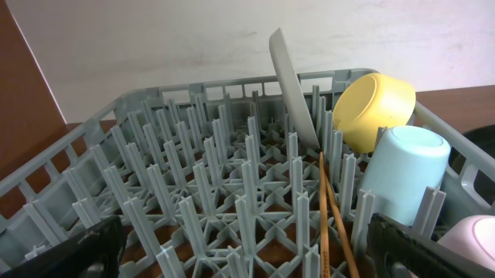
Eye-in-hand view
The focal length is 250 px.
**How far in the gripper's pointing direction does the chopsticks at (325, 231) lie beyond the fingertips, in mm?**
around 120mm

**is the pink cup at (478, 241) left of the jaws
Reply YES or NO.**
NO

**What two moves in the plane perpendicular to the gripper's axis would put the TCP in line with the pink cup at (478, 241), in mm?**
right: 135mm; down: 45mm

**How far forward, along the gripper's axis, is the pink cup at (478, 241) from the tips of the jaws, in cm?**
around 3.4cm

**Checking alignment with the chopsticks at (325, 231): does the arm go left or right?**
right

